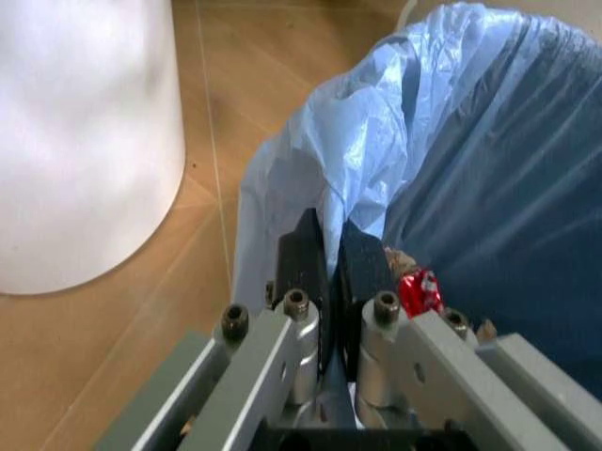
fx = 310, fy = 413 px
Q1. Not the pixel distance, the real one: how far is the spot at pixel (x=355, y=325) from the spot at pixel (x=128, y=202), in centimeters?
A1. 34.3 cm

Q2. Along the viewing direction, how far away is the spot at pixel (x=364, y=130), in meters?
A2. 0.108 m

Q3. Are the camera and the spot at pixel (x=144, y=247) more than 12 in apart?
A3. yes

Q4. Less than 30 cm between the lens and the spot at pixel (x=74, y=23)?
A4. yes

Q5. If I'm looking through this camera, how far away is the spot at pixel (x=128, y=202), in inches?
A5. 14.0 in

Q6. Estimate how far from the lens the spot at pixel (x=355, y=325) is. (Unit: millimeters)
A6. 93 mm

